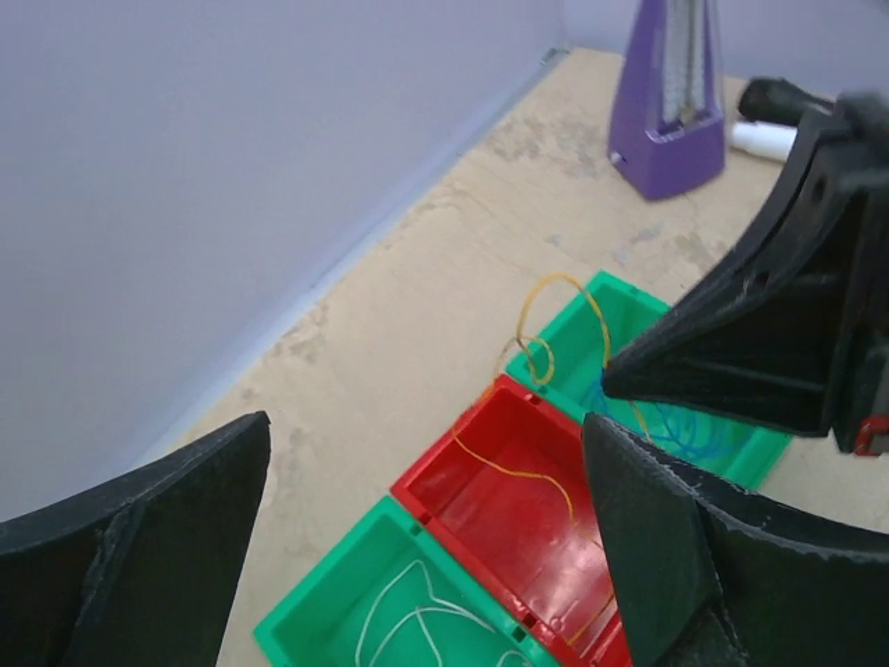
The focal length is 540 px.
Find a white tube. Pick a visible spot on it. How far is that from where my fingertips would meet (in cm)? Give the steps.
Where the fingertips would meet: pixel (423, 427), depth ~ 14.8 cm
White tube: pixel (764, 139), depth ~ 56.2 cm
Forward = object depth - fingertip depth = 56.2 - 14.8 = 41.4 cm
Right of the fingertips ~ 33.5 cm
Down from the fingertips ~ -23.2 cm
Total distance = sqrt(forward**2 + right**2 + down**2) = sqrt(41.4**2 + 33.5**2 + (-23.2)**2) = 58.1 cm
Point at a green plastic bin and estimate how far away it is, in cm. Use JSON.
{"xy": [742, 448], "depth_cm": 40.8}
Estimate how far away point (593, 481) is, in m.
0.138
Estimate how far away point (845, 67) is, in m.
0.604
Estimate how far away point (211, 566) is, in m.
0.112
